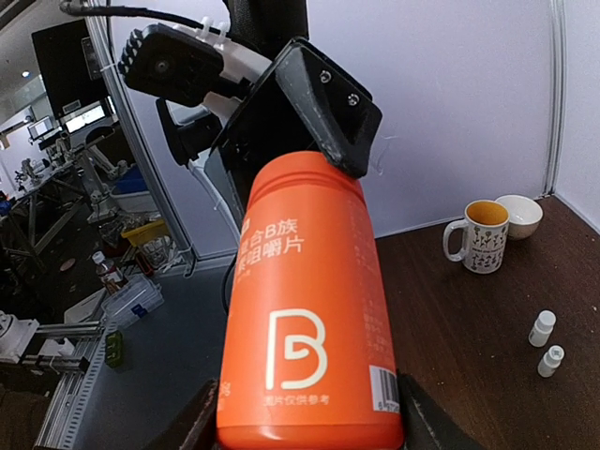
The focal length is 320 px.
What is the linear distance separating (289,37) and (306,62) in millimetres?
96

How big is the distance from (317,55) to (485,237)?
0.479m

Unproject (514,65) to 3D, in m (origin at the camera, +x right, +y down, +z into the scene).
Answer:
(0.494, -0.370, 0.572)

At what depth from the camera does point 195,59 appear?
14.6 centimetres

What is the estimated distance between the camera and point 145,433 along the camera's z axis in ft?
1.343

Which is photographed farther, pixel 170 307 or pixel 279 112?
pixel 170 307

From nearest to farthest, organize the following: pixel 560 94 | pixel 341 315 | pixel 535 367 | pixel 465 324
pixel 341 315
pixel 535 367
pixel 465 324
pixel 560 94

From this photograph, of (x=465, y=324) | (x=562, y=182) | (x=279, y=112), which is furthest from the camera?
(x=562, y=182)

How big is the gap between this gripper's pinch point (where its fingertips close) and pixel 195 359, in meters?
0.527

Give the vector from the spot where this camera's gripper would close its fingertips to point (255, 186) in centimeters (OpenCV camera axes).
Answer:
(-2.1, -6.9, 3.4)

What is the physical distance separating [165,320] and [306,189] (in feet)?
2.145

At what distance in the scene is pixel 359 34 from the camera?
0.547 m

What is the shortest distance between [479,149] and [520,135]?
0.135 meters

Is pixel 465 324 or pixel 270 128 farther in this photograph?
pixel 465 324

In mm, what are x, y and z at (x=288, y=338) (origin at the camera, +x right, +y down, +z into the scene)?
(-4, 28, 74)

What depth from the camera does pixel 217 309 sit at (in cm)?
63.7

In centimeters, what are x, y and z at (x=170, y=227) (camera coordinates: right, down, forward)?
(-33.1, 1.2, 73.8)

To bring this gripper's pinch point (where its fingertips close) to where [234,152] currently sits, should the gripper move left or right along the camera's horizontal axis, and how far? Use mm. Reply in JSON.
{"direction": "left", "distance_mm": 43}

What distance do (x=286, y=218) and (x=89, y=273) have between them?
286.6 cm

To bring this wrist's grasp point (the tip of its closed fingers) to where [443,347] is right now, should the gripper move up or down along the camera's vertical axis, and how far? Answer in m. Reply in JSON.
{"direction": "down", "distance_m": 0.145}

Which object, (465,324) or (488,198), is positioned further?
(488,198)

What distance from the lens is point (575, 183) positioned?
2.015 feet

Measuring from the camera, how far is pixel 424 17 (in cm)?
52.6

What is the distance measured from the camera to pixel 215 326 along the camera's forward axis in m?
0.598

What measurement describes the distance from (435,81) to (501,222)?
32.7 centimetres

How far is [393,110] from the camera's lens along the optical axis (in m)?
0.633

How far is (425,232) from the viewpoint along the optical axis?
699 millimetres
